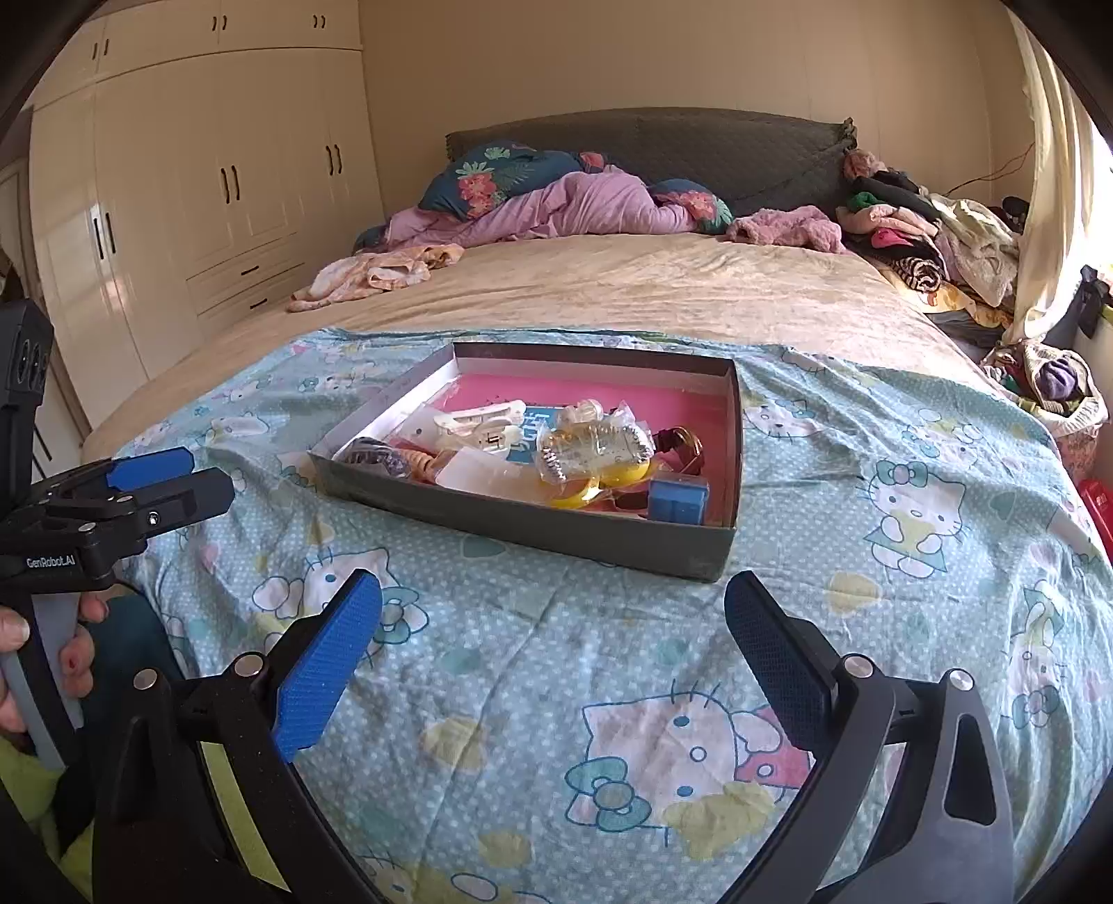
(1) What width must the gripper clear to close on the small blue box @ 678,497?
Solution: around 1.2 inches
